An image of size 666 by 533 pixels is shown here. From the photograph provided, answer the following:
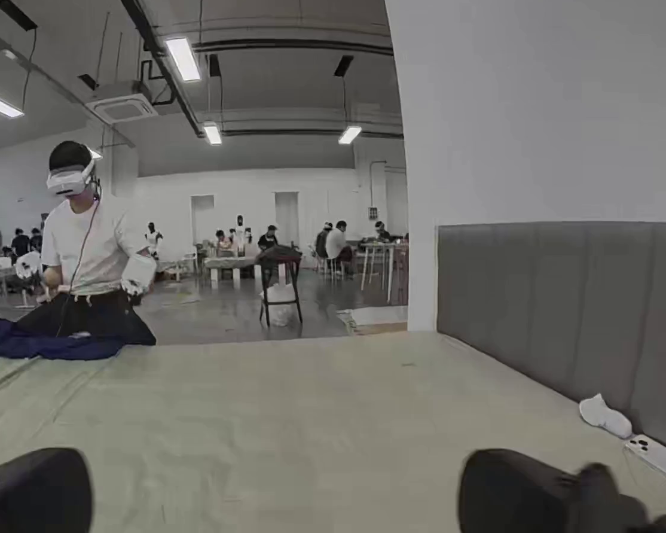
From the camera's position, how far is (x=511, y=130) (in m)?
0.94

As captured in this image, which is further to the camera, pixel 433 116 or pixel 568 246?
pixel 433 116

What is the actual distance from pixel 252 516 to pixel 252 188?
7891 mm

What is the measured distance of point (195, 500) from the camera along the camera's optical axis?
0.34m

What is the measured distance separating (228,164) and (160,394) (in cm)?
787.3

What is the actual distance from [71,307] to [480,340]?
1.53 m

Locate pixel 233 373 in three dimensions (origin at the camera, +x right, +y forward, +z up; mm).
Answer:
(-247, 801, -270)

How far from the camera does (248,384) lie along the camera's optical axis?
0.74m

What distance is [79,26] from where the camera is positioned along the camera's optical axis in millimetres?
4112

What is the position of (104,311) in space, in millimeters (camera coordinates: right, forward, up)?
(-906, 1137, -170)

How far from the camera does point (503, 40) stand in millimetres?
882

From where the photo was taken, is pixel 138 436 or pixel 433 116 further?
pixel 433 116

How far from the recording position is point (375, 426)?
1.861 ft

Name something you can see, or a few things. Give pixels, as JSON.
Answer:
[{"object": "white sock", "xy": [606, 412]}, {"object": "phone", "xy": [660, 458]}]

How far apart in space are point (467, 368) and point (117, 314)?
4.120ft

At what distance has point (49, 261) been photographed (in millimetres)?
1104

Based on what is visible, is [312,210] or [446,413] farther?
[312,210]

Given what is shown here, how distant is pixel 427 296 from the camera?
154.0cm
